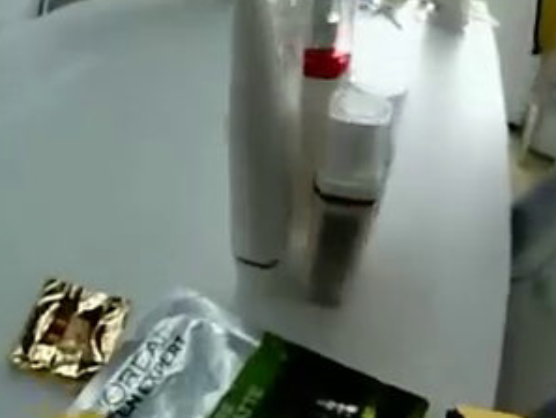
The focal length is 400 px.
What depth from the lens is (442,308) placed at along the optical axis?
0.225m

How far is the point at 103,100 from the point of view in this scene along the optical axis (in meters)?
0.424

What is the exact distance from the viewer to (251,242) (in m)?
0.196

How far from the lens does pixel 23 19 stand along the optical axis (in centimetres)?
98.0

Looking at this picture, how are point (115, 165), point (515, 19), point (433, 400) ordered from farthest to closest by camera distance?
1. point (515, 19)
2. point (115, 165)
3. point (433, 400)

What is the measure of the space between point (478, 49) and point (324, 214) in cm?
74.3

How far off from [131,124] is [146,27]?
417 mm

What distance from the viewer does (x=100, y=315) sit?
0.207 meters

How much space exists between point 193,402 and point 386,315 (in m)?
0.119

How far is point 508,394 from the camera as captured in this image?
0.186 m

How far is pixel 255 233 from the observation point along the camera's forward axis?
191 millimetres

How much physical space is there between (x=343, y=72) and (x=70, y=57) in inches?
22.30

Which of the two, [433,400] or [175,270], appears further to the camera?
[175,270]

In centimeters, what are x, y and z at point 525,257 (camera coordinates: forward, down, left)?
(27.2, 3.5, -19.9)

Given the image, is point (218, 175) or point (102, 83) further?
point (102, 83)

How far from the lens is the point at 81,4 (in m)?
0.953

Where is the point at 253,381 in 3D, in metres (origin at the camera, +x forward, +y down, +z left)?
(0.184, 0.085, 0.012)
